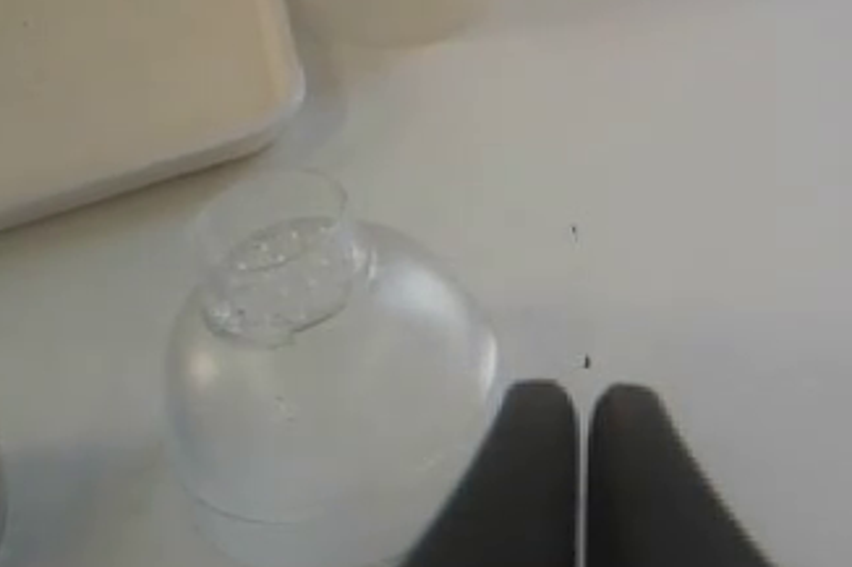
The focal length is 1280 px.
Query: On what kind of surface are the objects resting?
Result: A plain, whitish, smooth surface
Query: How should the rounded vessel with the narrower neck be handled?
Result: It should be gripped gently and kept upright, as it appears to be open and to contain liquid.
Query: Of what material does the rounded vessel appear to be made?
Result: It appears to be made of transparent glass or clear plastic.
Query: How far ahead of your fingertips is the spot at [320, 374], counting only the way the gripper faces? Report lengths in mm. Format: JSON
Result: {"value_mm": 165}
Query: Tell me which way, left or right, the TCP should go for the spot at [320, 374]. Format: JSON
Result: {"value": "left"}
